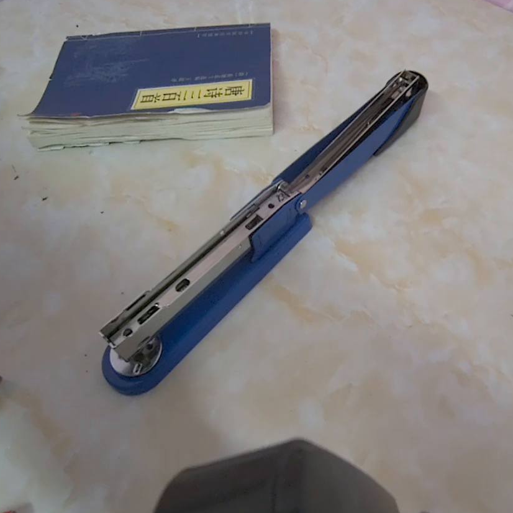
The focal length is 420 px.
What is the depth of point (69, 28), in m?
0.398
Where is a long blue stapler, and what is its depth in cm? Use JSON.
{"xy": [171, 316], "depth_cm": 23.4}
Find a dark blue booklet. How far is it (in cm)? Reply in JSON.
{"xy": [184, 83], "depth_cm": 33.4}
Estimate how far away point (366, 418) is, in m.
0.224
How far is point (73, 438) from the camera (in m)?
0.222
